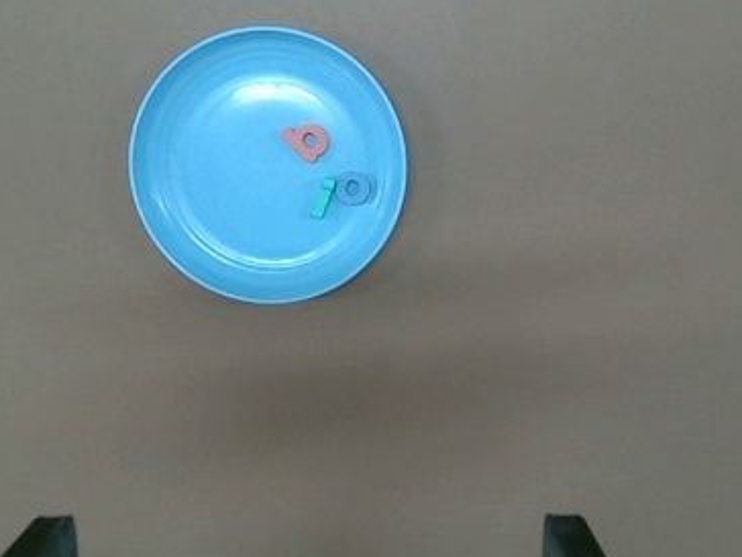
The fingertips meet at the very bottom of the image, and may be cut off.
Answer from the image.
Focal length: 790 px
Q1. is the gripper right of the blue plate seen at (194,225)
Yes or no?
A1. yes

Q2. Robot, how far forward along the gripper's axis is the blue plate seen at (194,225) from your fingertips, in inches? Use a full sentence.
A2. The forward offset of the blue plate seen at (194,225) from the gripper's fingertips along the tool axis is 17in.

